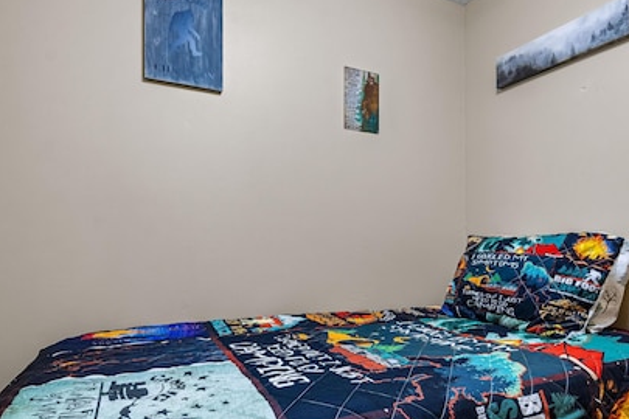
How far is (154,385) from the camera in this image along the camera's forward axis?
89 centimetres

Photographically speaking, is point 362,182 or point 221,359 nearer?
point 221,359

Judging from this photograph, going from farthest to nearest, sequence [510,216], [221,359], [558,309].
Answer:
[510,216] → [558,309] → [221,359]

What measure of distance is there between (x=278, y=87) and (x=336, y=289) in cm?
100

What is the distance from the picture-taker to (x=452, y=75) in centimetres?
234

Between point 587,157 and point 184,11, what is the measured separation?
1.79 metres

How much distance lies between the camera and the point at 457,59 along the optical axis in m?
2.37

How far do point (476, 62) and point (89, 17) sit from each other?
189 cm

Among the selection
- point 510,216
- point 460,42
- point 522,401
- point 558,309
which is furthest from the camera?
point 460,42

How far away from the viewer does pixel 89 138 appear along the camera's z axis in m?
1.58

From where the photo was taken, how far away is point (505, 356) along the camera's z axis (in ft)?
3.51

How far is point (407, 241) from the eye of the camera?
6.98 ft

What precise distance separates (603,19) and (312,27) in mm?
1241

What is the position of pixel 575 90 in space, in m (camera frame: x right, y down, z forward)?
(1.15, -0.51, 1.74)

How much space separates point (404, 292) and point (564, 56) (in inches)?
52.1

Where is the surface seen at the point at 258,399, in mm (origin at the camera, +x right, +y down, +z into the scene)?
(-117, 406, 803)

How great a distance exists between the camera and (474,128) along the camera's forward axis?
2264mm

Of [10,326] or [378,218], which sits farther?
[378,218]

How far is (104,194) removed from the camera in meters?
1.57

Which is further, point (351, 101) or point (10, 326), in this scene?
point (351, 101)

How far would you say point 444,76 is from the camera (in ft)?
7.61

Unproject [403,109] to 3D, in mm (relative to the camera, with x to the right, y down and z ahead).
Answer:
(488, -530, 2189)

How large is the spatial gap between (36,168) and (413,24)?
1.94 m
